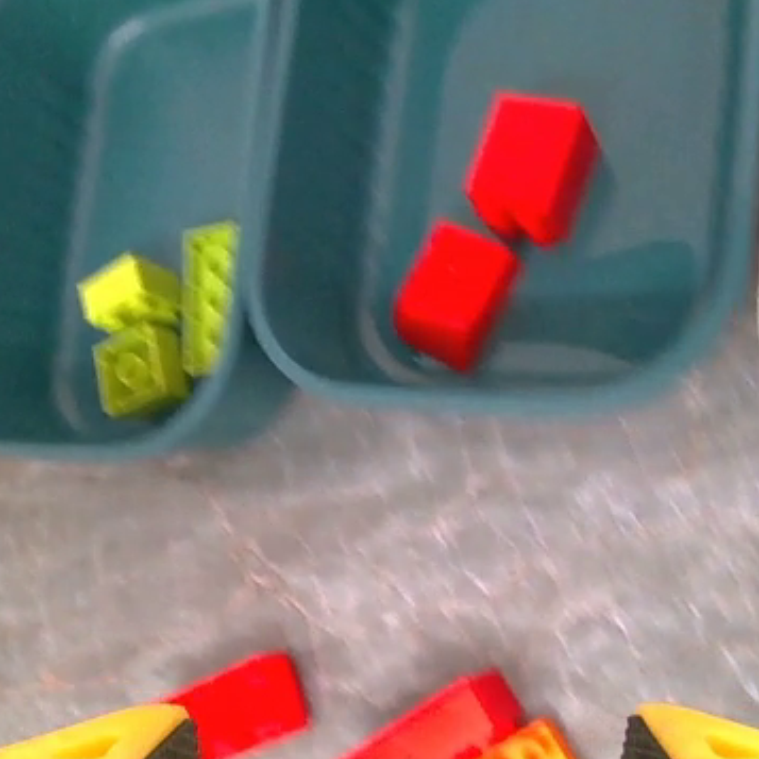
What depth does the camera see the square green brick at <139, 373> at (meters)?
0.36 meters.

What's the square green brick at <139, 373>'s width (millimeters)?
38 millimeters.

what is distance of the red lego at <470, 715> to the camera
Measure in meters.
0.27 meters.

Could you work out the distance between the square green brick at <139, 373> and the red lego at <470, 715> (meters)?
0.20 meters.

